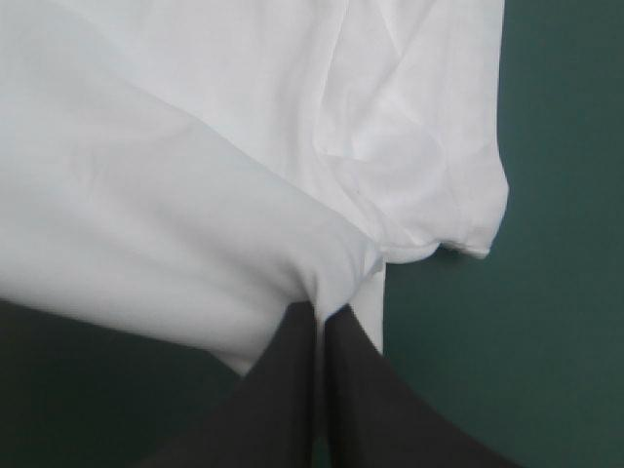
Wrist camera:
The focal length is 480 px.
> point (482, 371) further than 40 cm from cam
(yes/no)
no
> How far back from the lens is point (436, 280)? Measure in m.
Roughly 0.214 m from the viewpoint.
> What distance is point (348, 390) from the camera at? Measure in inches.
3.2 in, roughly.
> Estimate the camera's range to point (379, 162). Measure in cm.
Point (379, 162) sits about 19.9 cm away.
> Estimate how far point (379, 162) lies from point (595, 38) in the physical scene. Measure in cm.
About 12.8 cm, straight-line.
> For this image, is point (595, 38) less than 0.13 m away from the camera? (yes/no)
no
